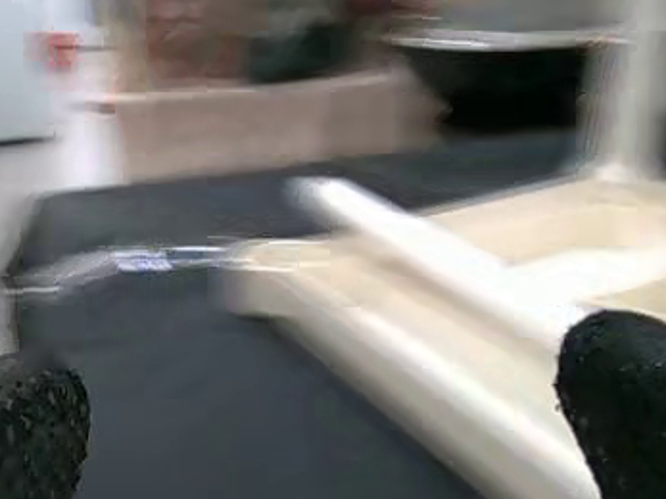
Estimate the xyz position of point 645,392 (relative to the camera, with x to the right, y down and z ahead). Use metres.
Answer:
(0.033, 0.015, 0.083)

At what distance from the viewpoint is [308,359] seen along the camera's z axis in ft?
1.78

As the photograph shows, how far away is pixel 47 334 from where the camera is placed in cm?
59.3

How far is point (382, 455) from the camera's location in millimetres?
445

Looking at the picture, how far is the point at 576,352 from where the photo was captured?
0.10 metres

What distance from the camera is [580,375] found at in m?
0.10

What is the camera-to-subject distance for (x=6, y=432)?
75 millimetres

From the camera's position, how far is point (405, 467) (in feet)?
1.43

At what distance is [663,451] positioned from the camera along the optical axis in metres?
0.08

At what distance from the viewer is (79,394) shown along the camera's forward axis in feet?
0.32
